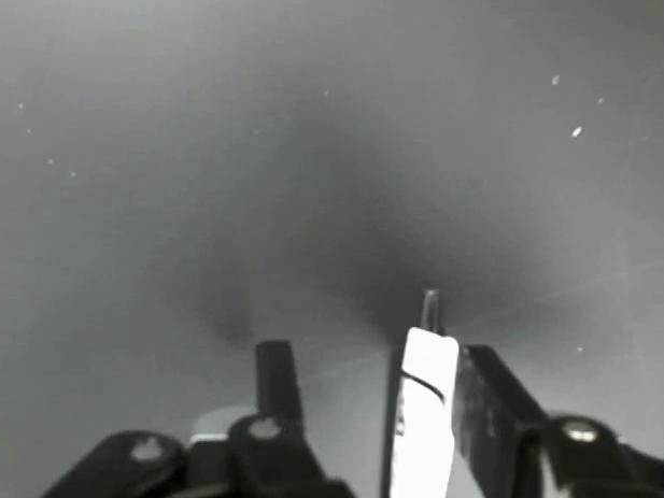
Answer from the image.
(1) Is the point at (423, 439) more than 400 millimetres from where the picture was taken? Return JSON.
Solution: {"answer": false}
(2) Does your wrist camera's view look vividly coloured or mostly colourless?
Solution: It looks mostly colourless, with nearly everything in shades of grey, black and white.
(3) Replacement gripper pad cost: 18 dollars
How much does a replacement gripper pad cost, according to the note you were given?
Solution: A replacement gripper pad costs 18 dollars.
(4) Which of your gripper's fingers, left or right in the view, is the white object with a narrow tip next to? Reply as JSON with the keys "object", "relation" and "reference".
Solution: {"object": "white object with a narrow tip", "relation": "next to", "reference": "right gripper finger"}
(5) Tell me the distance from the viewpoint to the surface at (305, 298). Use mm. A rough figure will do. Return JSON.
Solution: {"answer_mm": 197}
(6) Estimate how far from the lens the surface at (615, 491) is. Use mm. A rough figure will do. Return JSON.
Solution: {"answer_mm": 107}
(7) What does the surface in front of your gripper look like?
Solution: A plain, smooth grey surface with small specks
